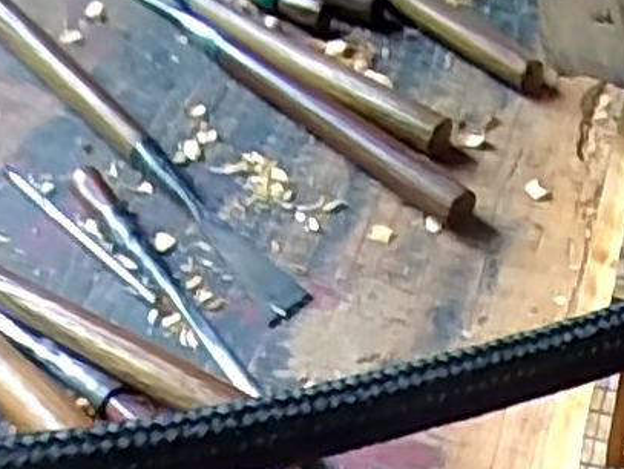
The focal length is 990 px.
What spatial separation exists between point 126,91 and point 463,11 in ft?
0.56

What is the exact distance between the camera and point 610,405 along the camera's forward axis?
0.31 m

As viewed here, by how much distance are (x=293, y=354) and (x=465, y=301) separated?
0.229 feet

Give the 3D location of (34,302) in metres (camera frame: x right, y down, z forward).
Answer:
(-0.100, 0.026, 0.382)

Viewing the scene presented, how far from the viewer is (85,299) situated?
40.0 cm

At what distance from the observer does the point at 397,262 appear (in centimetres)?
40.0

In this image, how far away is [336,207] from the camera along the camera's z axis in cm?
42.4

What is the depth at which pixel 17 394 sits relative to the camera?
35.4cm

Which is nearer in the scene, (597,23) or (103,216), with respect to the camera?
(597,23)

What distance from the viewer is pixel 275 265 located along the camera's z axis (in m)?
0.40

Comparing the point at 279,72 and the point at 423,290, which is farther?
the point at 279,72

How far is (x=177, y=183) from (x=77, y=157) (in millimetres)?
54

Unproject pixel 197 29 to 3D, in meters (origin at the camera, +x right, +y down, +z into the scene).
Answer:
(-0.053, -0.097, 0.500)

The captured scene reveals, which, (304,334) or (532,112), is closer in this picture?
(304,334)

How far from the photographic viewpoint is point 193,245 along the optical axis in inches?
16.35

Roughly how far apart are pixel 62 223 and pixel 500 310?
0.18 m

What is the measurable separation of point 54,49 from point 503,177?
21.3 cm

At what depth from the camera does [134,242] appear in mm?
405

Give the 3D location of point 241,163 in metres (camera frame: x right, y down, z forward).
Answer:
(-0.030, -0.030, 0.445)

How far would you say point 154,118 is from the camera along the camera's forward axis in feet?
1.55

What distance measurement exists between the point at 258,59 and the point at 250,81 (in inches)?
0.48

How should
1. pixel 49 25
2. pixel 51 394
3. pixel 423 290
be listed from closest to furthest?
pixel 51 394
pixel 423 290
pixel 49 25

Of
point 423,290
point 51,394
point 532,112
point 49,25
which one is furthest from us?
point 49,25
